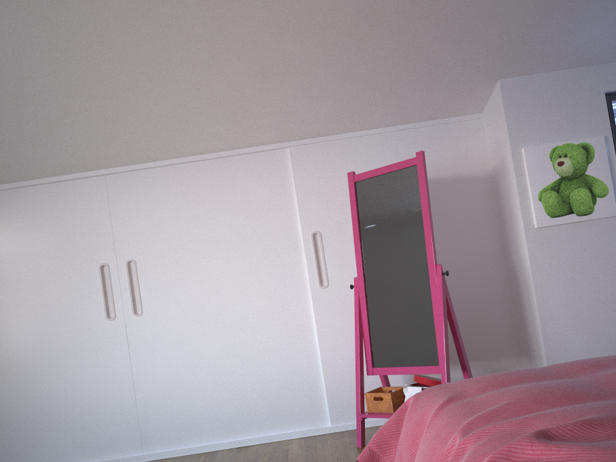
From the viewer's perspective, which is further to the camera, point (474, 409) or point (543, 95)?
point (543, 95)

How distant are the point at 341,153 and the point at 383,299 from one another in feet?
3.18

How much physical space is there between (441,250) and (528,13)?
1387mm

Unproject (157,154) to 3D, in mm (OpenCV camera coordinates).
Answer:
(-889, -450, 3560)

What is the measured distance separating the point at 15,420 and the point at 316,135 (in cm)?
248

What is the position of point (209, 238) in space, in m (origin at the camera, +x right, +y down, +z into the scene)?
(-0.59, 0.05, 3.64)

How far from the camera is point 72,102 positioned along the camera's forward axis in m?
2.94

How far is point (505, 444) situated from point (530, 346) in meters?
2.23

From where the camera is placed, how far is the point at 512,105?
131 inches

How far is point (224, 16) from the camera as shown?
2.53 m

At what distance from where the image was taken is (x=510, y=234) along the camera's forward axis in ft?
11.4

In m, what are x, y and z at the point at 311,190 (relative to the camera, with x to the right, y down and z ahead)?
(0.02, -0.24, 3.65)

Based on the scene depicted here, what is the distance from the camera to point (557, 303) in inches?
127

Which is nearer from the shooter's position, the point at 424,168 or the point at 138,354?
the point at 424,168

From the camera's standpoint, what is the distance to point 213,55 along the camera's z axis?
2758mm

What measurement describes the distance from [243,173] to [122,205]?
76cm

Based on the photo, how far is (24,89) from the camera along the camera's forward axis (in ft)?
9.13

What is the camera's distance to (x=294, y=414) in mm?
3541

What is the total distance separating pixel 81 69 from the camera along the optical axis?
8.89 ft

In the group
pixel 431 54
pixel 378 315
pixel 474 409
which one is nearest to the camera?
pixel 474 409

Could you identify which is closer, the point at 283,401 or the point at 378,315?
the point at 378,315

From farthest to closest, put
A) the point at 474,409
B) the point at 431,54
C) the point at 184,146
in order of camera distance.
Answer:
1. the point at 184,146
2. the point at 431,54
3. the point at 474,409

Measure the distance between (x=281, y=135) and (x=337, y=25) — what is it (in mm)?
984
